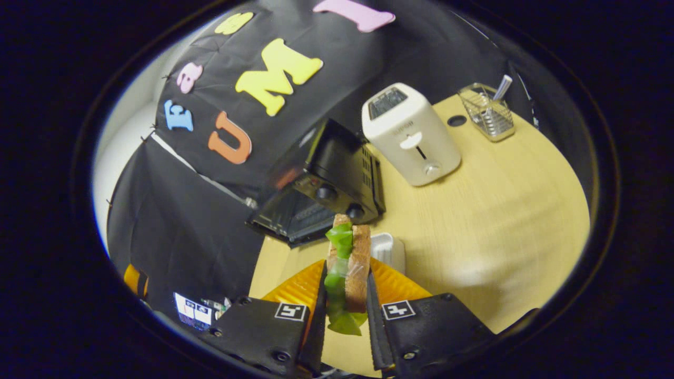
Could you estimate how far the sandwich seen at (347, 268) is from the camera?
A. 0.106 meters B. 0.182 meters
A.
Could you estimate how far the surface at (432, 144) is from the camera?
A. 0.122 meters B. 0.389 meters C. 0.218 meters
C.
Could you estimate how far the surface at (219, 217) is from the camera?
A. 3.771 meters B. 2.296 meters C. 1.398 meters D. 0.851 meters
D.
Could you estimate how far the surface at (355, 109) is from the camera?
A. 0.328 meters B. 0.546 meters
B.
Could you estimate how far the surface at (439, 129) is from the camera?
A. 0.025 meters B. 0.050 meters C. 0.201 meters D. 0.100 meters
C.
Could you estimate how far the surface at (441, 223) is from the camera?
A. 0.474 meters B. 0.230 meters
B.
